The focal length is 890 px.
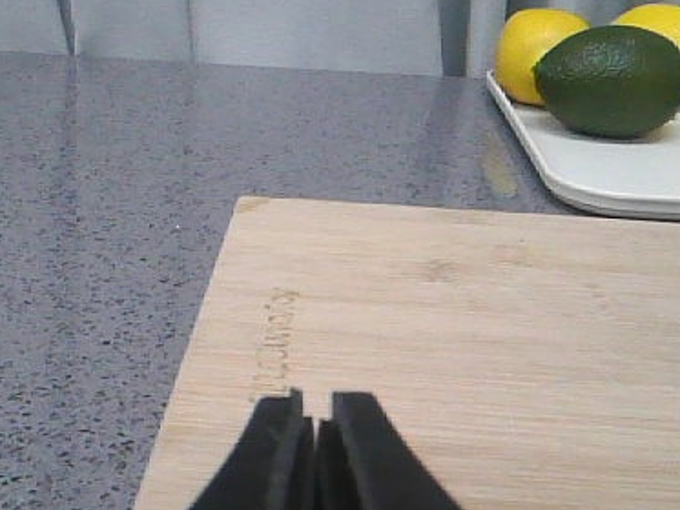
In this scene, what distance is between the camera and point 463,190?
1.495 ft

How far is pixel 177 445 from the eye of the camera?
0.740ft

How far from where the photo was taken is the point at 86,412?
0.262 m

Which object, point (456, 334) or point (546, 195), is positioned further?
point (546, 195)

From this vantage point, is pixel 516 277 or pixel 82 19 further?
pixel 82 19

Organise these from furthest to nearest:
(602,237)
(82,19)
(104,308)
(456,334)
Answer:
(82,19), (602,237), (104,308), (456,334)

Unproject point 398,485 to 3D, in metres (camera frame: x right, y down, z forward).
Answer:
(0.006, 0.024, 0.095)

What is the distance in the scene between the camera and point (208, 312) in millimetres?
288

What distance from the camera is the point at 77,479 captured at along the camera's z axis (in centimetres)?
23.5

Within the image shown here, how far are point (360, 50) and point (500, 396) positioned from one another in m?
0.468

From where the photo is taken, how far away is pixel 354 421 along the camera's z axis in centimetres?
11.3

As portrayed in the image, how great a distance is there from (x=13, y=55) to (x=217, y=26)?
156mm

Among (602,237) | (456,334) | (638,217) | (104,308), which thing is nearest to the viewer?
(456,334)

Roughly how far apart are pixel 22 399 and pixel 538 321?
0.165 m

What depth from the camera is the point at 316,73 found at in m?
0.671

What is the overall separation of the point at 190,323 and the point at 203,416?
0.081m

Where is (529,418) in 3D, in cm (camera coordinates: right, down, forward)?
(5.1, 4.4, 24.5)

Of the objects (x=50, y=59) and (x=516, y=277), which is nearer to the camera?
(x=516, y=277)

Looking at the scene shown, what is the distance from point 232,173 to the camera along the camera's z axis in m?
0.458

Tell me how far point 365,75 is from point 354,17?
44 mm

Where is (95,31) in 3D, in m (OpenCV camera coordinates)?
(-0.183, -0.167, 0.664)

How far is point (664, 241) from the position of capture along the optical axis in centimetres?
36.6

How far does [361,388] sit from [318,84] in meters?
0.416
